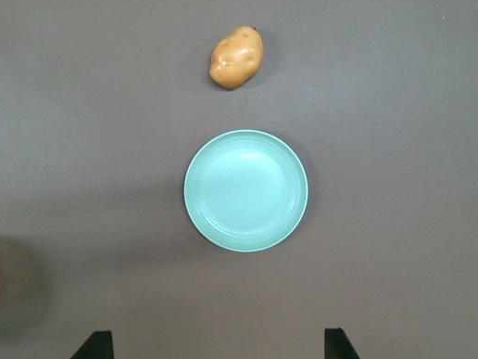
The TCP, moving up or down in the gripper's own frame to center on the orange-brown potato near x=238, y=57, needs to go 21.3 centimeters up.
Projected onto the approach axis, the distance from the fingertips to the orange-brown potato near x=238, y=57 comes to 38.1 centimeters.
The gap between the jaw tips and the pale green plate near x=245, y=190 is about 43.6 centimeters.
